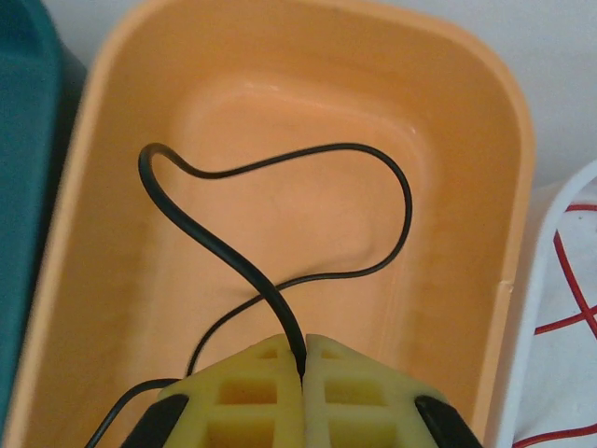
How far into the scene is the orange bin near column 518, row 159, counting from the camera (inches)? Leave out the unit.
5.3
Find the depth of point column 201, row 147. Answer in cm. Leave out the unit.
18.7
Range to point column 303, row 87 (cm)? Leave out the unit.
17.7
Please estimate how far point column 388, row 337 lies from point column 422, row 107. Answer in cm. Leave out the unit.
11.4
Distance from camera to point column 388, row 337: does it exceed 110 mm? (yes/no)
yes
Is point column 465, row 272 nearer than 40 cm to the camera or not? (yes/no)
yes
